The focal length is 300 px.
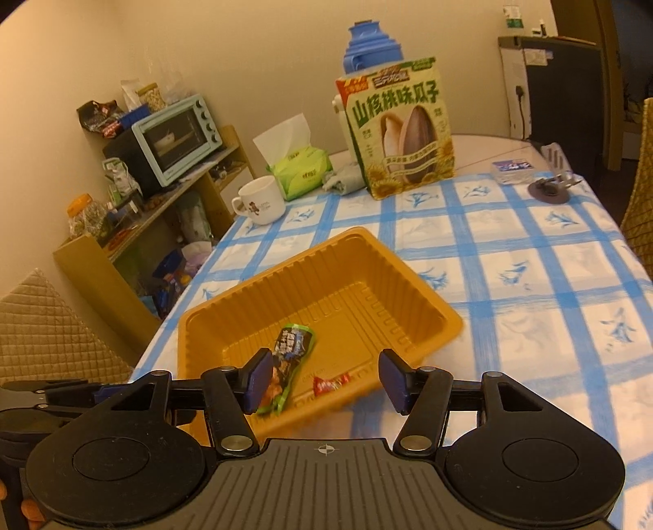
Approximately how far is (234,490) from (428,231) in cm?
45.9

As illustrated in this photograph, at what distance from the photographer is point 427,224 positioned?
0.467 metres

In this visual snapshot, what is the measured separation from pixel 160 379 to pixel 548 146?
1.919 ft

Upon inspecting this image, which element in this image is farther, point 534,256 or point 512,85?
point 512,85

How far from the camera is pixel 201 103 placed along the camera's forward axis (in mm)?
1138

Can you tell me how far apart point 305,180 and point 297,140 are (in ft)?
0.336

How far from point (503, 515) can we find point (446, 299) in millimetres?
332

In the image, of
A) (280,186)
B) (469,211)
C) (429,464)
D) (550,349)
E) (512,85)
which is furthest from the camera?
(512,85)

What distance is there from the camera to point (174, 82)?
1.039 m

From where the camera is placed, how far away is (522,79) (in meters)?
0.628

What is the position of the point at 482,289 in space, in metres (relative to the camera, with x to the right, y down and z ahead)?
(0.189, 0.009, 0.336)

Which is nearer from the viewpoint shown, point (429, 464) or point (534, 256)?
point (429, 464)

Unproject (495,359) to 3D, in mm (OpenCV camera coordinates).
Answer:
(171, 78, 267)

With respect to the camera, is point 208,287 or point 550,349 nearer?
point 550,349

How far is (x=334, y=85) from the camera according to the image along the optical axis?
1059mm

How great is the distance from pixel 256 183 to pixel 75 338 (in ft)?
2.555

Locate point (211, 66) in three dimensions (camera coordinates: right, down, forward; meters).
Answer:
(-0.521, -0.980, 1.058)

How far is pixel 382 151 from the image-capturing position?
50.2 cm

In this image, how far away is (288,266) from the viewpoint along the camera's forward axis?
0.382m

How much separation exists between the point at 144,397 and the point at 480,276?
0.376 meters

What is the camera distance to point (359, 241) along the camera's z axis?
386mm

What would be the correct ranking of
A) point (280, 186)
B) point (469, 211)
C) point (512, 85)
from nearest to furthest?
point (469, 211) → point (280, 186) → point (512, 85)

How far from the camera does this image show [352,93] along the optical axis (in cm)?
42.9
